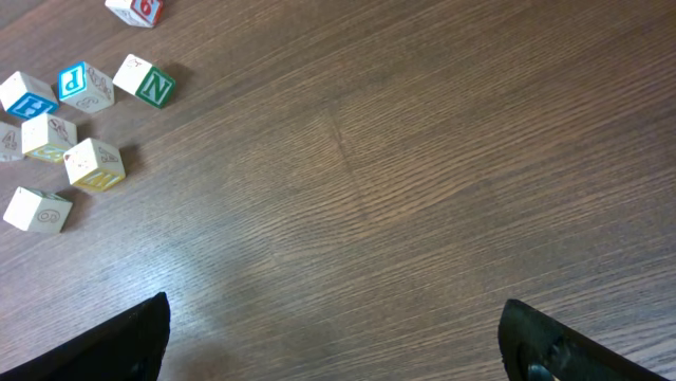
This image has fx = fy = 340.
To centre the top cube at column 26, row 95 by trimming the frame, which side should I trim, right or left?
right
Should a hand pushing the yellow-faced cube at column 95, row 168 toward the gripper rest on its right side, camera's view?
no
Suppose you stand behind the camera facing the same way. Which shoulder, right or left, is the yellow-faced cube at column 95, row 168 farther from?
right
